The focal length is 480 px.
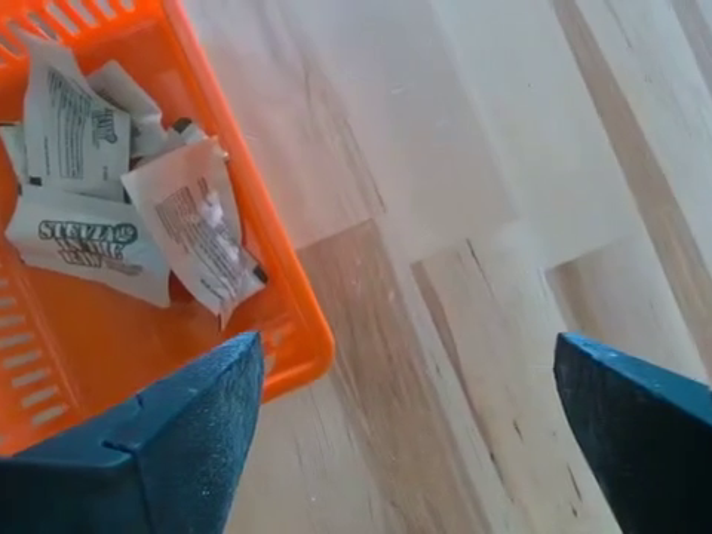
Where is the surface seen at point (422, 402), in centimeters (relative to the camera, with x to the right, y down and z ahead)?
(2.5, 5.1, 18.1)

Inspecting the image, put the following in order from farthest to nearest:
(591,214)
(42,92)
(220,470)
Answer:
(591,214)
(42,92)
(220,470)

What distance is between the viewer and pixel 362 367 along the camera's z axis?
18.2cm

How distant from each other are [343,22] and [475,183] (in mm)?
80

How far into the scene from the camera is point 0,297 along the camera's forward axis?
0.165m

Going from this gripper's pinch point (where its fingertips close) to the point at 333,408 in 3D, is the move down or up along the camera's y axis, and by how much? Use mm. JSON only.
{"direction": "down", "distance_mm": 34}

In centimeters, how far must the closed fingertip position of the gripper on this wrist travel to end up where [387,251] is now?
7.8

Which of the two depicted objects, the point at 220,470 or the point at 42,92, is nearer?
the point at 220,470

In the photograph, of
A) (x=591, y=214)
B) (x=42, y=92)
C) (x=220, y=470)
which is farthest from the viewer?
(x=591, y=214)

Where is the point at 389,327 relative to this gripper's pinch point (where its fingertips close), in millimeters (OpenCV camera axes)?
(-1, 4, 73)

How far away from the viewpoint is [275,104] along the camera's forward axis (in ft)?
0.603

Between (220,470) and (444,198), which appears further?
(444,198)

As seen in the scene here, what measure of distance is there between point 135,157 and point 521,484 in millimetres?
186

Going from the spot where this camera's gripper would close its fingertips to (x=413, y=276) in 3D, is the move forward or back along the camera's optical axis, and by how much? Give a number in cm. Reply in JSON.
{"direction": "forward", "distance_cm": 7.4}

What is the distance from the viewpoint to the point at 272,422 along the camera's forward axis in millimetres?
181

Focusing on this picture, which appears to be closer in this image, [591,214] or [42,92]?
[42,92]

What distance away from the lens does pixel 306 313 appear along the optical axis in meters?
0.123

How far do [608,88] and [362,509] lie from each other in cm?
18.7

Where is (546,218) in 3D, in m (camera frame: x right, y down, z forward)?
(0.073, -0.018, 0.183)

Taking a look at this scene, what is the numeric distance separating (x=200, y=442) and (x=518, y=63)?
0.574 feet

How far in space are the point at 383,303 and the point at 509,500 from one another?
0.089 metres

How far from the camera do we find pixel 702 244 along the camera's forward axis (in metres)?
0.183

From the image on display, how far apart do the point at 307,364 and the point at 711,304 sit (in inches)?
6.37

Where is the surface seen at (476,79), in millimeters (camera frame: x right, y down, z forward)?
(47, -72, 184)

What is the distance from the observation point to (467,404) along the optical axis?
0.181m

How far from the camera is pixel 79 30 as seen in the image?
17.4cm

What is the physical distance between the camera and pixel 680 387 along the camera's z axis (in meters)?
0.076
